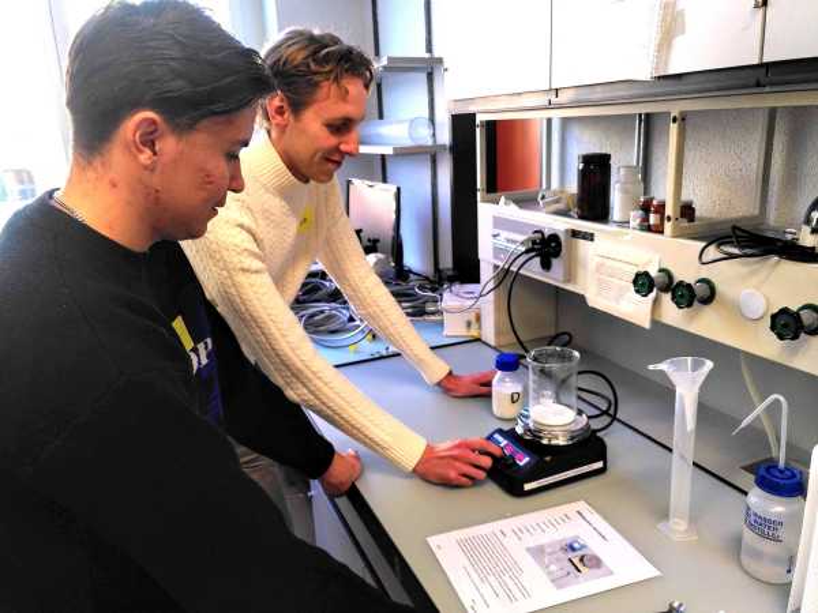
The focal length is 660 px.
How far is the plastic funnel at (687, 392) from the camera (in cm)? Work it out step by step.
Edge pixels: (653, 363), (693, 429)
Real span ≈ 11.4 cm
Span in the image = √((693 - 653)² + (429 - 363)²) = 77 px
Distance = focal length · real span / span in the image = 660 · 11.4 / 77 = 97.7 cm
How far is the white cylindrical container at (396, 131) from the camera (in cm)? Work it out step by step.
Edge pixels: (360, 132), (433, 130)
Real span ≈ 27.0 cm
Span in the image = √((433 - 360)² + (132 - 130)²) = 73 px
Distance = focal length · real span / span in the image = 660 · 27.0 / 73 = 244.1 cm
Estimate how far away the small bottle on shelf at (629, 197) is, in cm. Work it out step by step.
Edge pixels: (629, 165), (625, 223)
Real span ≈ 11.8 cm
Span in the image = √((629 - 625)² + (223 - 165)²) = 58 px
Distance = focal length · real span / span in the image = 660 · 11.8 / 58 = 134.3 cm
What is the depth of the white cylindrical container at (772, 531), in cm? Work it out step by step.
Edge pixels: (780, 465), (762, 582)
Real span ≈ 15.7 cm
Span in the image = √((780 - 762)² + (582 - 465)²) = 118 px
Distance = focal length · real span / span in the image = 660 · 15.7 / 118 = 87.8 cm
